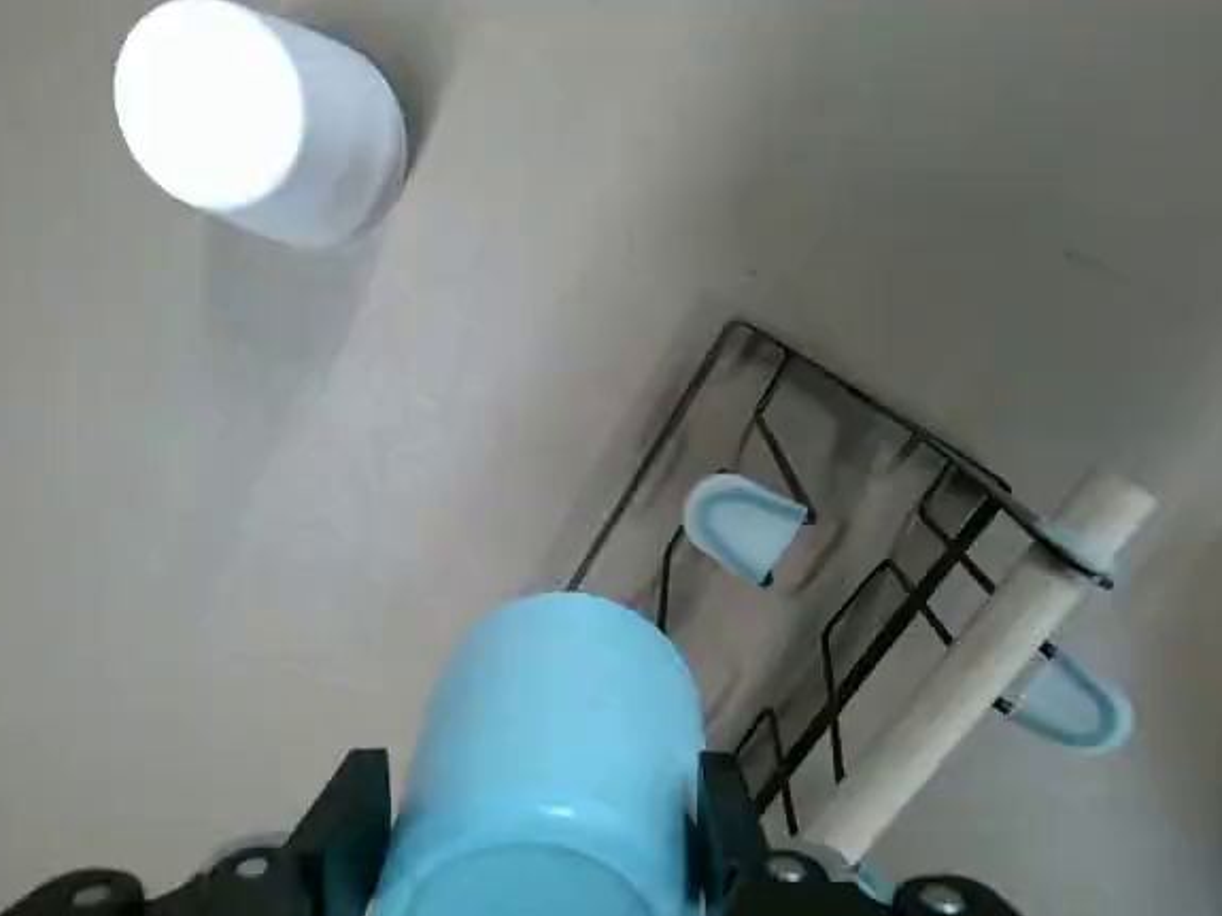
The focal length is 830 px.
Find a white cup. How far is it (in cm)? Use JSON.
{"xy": [256, 124], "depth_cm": 23.6}
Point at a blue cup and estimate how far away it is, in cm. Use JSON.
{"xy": [536, 851], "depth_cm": 12.4}
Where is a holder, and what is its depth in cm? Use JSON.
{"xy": [876, 615], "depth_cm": 35.4}
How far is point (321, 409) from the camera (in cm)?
34.1
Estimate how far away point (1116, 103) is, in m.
0.296
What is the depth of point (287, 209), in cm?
25.9
